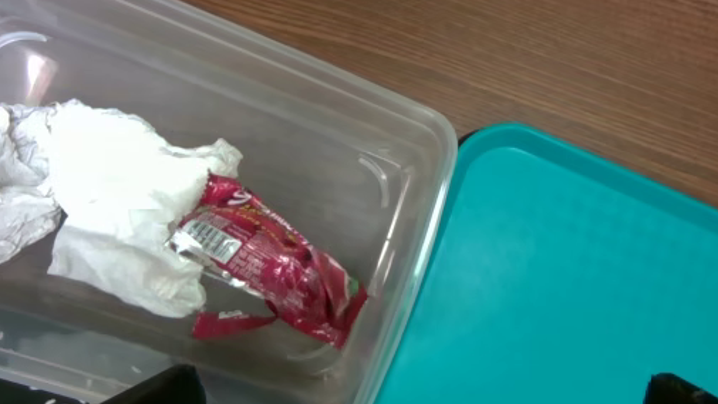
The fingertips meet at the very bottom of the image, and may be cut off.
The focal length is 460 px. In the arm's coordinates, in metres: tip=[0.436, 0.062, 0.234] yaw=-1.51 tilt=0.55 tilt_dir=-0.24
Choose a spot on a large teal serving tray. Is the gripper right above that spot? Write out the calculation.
Large teal serving tray: pixel (602, 285)
Going straight down, the gripper lands at: (364, 297)
Error right in the picture ≈ 0.182 m
Error up in the picture ≈ 0.008 m
Picture right, in the arm's axes = (cos(yaw), sin(yaw)) = (cos(-1.51), sin(-1.51)) = (0.061, -0.998)
Picture up, in the arm's axes = (-sin(yaw), cos(yaw)) = (0.998, 0.061)
Move = error right · picture right + error up · picture up = 0.182 · (0.061, -0.998) + 0.008 · (0.998, 0.061) = (0.019, -0.181) m
Target = tip + move = (0.436, 0.062) + (0.019, -0.181) = (0.455, -0.119) m
Length of the move = √(0.019² + (-0.181)²) = 0.182 m
Lined up (within 0.02 m)? 0.182 ≥ 0.02, so no
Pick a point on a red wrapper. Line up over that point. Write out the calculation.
Red wrapper: pixel (232, 232)
Going straight down, the gripper lands at: (364, 297)
Error right in the picture ≈ -0.075 m
Error up in the picture ≈ 0.041 m
Picture right, in the arm's axes = (cos(yaw), sin(yaw)) = (cos(-1.51), sin(-1.51)) = (0.061, -0.998)
Picture up, in the arm's axes = (-sin(yaw), cos(yaw)) = (0.998, 0.061)
Move = error right · picture right + error up · picture up = -0.075 · (0.061, -0.998) + 0.041 · (0.998, 0.061) = (0.036, 0.077) m
Target = tip + move = (0.436, 0.062) + (0.036, 0.077) = (0.472, 0.139) m
Length of the move = √(0.036² + 0.077²) = 0.085 m
Lined up before the move (within 0.02 m)? 0.085 ≥ 0.02, so no
